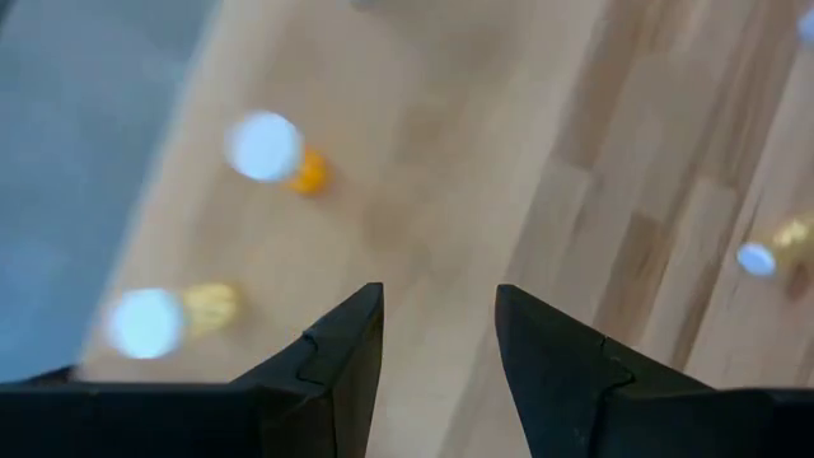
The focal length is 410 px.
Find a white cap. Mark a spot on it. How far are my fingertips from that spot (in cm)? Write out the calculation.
Where the fingertips would meet: at (447, 304), depth ≈ 11.0 cm
White cap: at (263, 141), depth ≈ 15.7 cm
Forward = object depth − fingertip depth = 15.7 − 11.0 = 4.7 cm
Right of the fingertips ≈ -6.6 cm
Down from the fingertips ≈ -5.4 cm
Straight-line distance = √(forward² + right² + down²) = √(4.7² + (-6.6)² + (-5.4)²) = 9.7 cm
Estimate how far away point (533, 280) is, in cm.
35.5
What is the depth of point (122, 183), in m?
1.24
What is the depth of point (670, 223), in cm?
35.3
